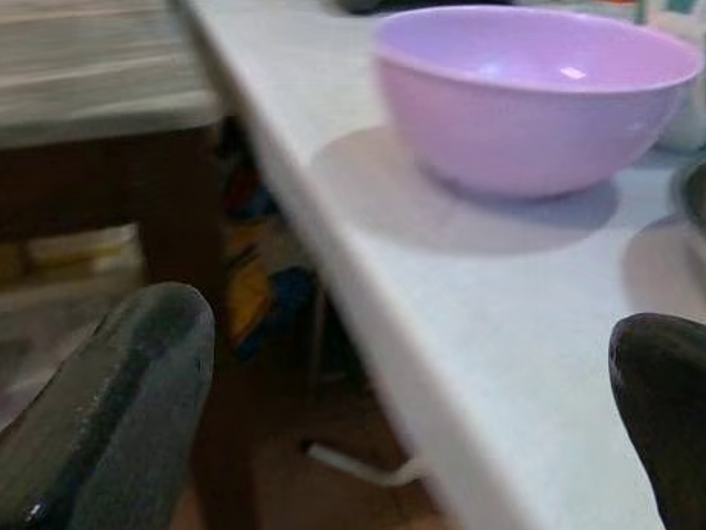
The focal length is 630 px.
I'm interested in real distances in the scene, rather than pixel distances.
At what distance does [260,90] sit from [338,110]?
0.064 metres

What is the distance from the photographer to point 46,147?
367 mm

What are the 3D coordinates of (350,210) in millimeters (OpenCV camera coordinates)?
(-1, -24, 282)

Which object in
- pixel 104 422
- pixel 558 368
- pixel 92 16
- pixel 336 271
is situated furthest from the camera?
pixel 92 16

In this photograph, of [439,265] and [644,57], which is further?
[644,57]

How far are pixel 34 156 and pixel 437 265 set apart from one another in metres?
0.259

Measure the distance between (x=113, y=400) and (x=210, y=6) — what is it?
0.607m

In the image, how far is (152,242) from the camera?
43.6cm

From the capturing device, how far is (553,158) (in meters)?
0.245

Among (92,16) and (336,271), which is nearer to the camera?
(336,271)

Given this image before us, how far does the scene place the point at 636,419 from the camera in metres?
0.090

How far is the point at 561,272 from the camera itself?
24.2 centimetres

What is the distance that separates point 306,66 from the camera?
17.72 inches

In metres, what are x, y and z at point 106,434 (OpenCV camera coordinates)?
(-0.025, 0.017, 0.063)

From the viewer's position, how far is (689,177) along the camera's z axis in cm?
25.2

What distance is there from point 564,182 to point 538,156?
0.018 meters

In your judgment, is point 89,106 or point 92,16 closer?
point 89,106

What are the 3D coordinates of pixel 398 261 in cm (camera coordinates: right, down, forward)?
(1.8, -0.1, 24.6)

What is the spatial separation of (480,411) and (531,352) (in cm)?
3.2

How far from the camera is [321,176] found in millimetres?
312

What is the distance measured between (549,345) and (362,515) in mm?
799

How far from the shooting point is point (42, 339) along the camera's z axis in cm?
84.7

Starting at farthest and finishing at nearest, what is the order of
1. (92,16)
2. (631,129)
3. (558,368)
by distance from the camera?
1. (92,16)
2. (631,129)
3. (558,368)
